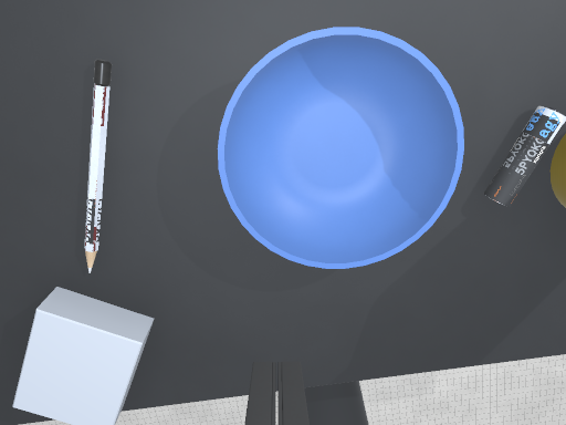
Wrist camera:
Input: What depth does the camera see the battery at pixel (525, 155) at in centimeters?
Output: 22.3 cm
Input: how far away is the pencil at pixel (96, 157) from the camera in this shot
Measure in centimeters.
Output: 23.0 cm
Input: Give me the depth of the bowl at pixel (341, 147). Measure in centimeters.
Output: 23.2 cm
Input: Tell me the distance between the camera and the box at pixel (81, 359). Measure in centimeters.
Output: 25.2 cm
Input: Compared with pixel (230, 277), is pixel (192, 420) closer to the camera? Write 1 for yes and 0 for no.
Output: 0
